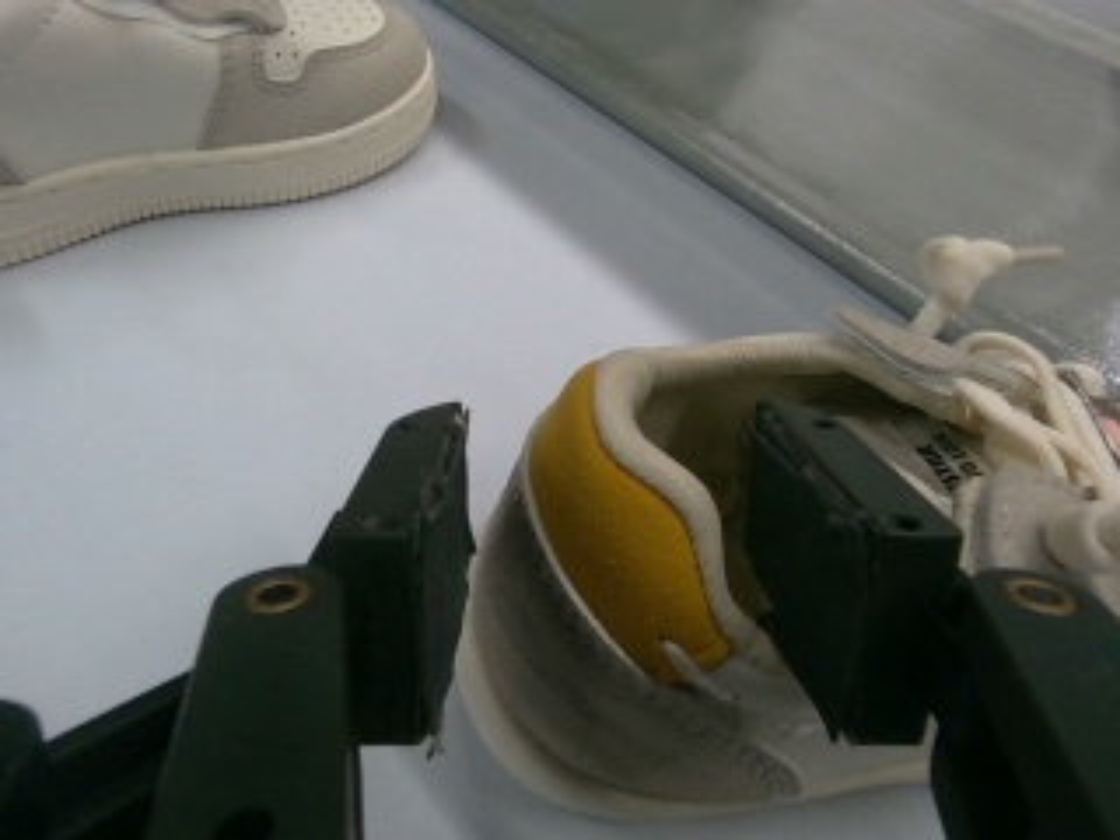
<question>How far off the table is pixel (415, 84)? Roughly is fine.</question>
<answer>1 inch.</answer>
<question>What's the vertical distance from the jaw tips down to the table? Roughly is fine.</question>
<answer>2 inches.</answer>
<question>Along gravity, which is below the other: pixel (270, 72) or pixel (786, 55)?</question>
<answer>Pixel (786, 55).</answer>
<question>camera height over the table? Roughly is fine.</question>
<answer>5 inches.</answer>
